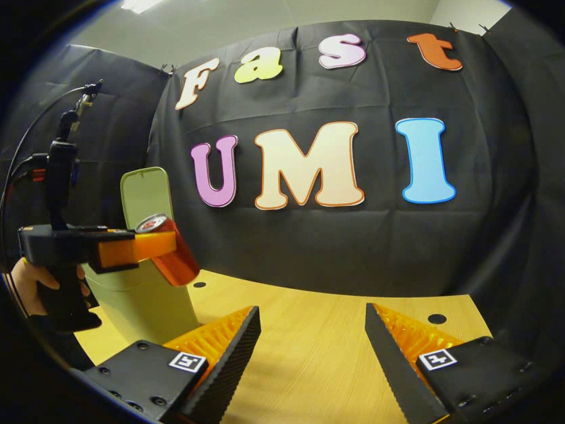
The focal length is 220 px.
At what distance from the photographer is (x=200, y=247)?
0.99 metres

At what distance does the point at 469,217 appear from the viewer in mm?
487

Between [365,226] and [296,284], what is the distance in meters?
0.37

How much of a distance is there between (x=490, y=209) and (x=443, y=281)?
32.2 centimetres

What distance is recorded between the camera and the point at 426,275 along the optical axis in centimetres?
56.8

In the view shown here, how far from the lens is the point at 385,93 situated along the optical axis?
1.903 ft

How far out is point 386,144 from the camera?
59.7 centimetres

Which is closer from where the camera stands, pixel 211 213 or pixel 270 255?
pixel 270 255

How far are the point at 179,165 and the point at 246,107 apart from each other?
1.594 feet

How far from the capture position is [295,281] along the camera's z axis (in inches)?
30.99

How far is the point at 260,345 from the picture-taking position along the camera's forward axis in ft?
1.49

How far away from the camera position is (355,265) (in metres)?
0.68

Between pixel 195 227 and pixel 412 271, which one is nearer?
pixel 412 271

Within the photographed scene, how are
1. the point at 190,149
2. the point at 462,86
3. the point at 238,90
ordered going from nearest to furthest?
the point at 462,86 → the point at 238,90 → the point at 190,149

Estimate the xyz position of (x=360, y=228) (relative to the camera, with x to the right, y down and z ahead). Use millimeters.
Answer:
(250, 61, 657)

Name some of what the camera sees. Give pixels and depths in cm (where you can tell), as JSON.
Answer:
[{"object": "pop can", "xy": [169, 248]}, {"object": "table", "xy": [308, 366], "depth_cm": 36.4}, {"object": "bin", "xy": [152, 303], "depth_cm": 35.1}, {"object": "raised lid", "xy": [147, 195], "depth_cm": 46.6}]

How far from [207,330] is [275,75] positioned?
989mm

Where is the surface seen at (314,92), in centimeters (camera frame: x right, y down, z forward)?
(10.6, -51.7, 69.7)
